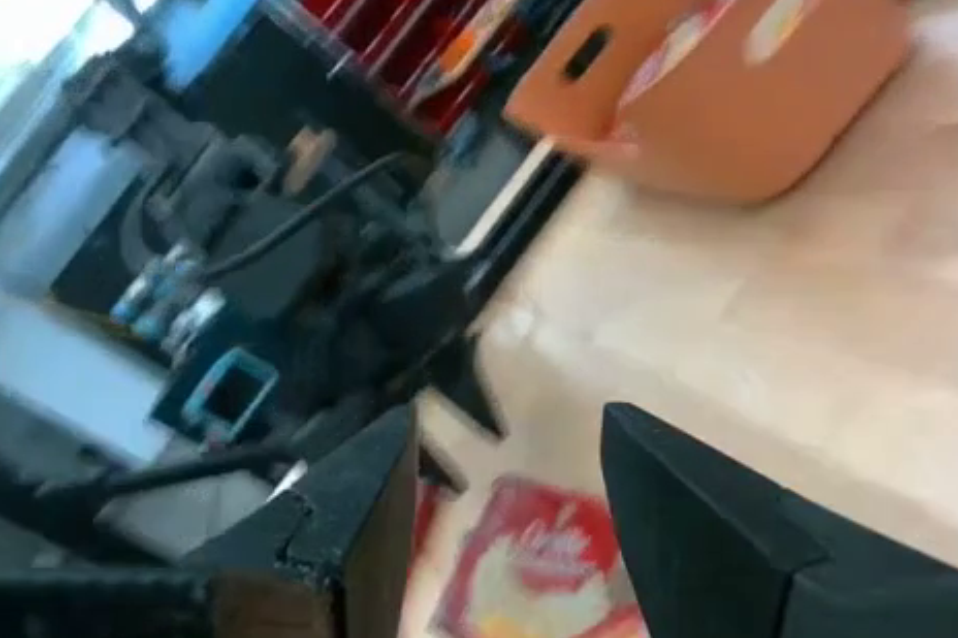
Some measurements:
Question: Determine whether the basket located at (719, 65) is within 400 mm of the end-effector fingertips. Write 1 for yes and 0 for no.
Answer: 1

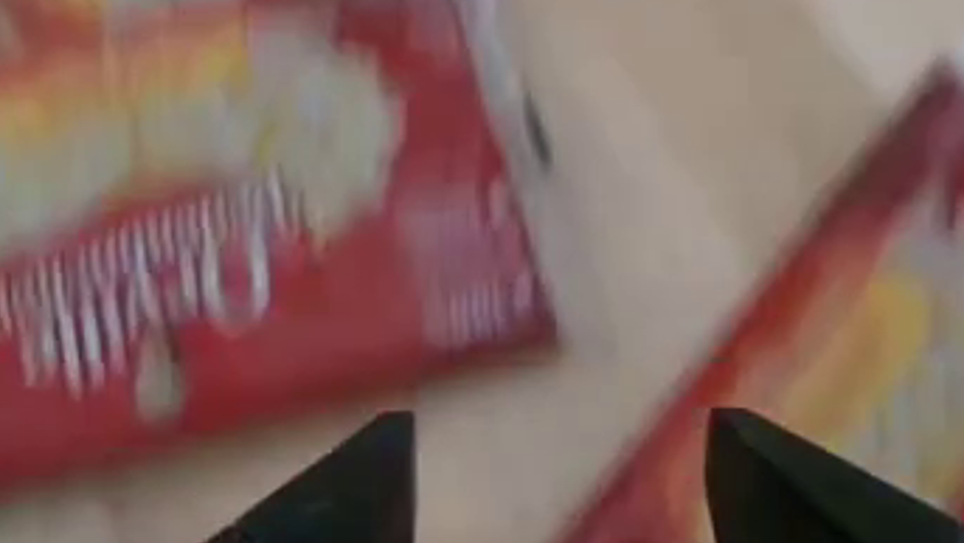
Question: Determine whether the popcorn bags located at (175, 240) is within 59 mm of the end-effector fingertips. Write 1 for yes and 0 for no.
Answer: 0

